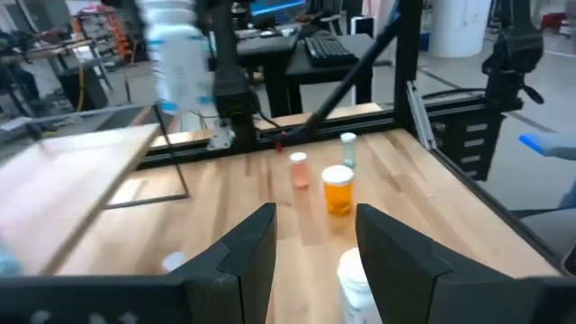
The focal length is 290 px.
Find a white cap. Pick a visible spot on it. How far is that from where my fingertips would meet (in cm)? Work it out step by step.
Where the fingertips would meet: at (317, 215), depth ≈ 11.0 cm
White cap: at (337, 174), depth ≈ 42.2 cm
Forward = object depth − fingertip depth = 42.2 − 11.0 = 31.2 cm
Right of the fingertips ≈ 5.7 cm
Down from the fingertips ≈ -0.5 cm
Straight-line distance = √(forward² + right² + down²) = √(31.2² + 5.7² + (-0.5)²) = 31.7 cm
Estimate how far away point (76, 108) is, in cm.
346.2
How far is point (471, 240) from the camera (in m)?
0.367
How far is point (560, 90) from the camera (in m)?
2.552
